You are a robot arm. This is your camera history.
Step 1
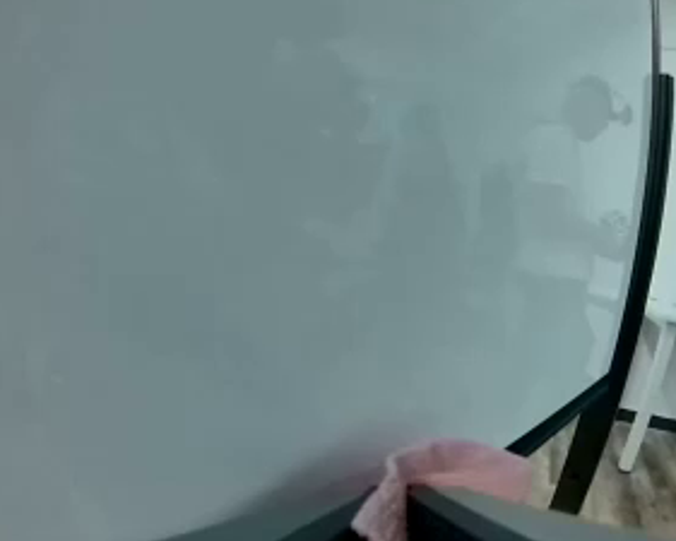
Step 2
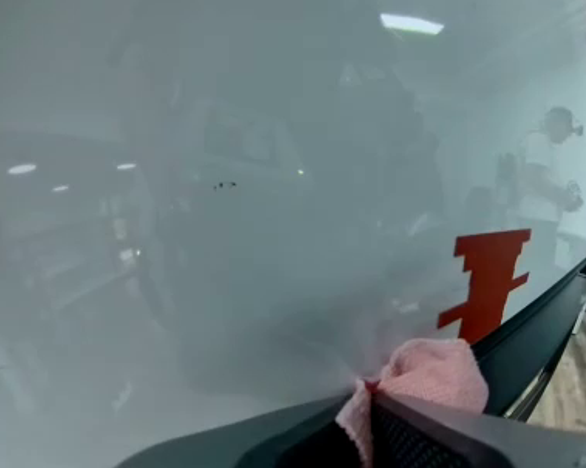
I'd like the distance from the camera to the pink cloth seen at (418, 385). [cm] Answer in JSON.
{"value_cm": 8.9}
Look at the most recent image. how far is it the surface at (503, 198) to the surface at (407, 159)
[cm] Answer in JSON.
{"value_cm": 9.1}
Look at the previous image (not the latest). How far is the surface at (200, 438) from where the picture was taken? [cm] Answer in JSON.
{"value_cm": 9.0}
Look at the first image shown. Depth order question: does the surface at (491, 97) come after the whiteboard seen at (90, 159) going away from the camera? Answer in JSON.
{"value": true}
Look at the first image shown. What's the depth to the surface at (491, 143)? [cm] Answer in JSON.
{"value_cm": 14.2}
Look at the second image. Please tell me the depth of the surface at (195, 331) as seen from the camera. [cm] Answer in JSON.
{"value_cm": 7.6}
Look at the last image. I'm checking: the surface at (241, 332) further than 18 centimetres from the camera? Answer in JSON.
{"value": false}
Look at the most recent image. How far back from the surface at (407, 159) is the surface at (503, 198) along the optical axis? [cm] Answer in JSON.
{"value_cm": 2.3}
